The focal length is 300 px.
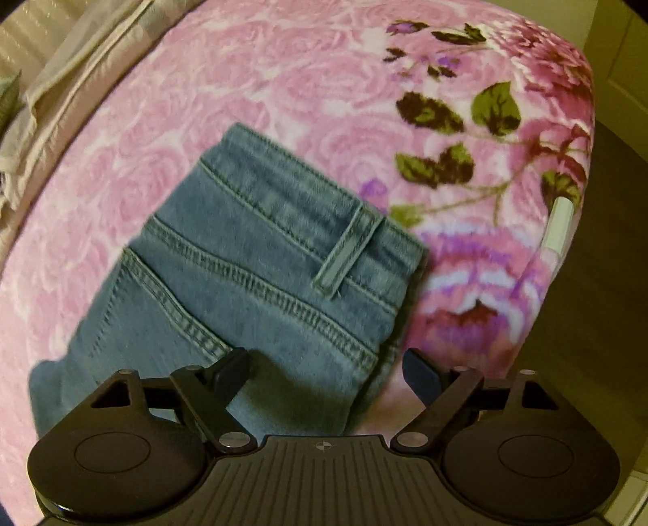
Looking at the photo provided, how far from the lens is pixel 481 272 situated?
16.8 cm

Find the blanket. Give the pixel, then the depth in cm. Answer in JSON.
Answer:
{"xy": [284, 73], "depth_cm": 26.8}

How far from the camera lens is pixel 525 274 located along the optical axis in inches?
6.33

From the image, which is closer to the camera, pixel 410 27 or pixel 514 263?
pixel 514 263

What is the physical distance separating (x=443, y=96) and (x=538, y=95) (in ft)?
0.330

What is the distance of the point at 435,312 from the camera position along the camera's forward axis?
6.64 inches

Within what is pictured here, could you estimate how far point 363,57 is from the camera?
24.7 centimetres

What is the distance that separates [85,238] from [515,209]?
1.447ft

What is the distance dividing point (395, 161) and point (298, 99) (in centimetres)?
12.2

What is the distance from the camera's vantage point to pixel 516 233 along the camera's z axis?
0.169 meters

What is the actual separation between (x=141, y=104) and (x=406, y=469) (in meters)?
0.522

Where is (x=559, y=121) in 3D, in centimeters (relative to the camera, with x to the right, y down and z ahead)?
(20.7, -14.0, 17.8)

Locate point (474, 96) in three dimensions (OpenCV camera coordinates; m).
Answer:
(0.130, -0.161, 0.204)

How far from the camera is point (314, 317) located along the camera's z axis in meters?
0.168

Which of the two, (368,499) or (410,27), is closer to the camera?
(368,499)

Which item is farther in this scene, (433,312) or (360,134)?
(360,134)

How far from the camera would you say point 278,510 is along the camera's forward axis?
39 millimetres

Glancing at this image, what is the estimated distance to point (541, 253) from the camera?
16.2 cm
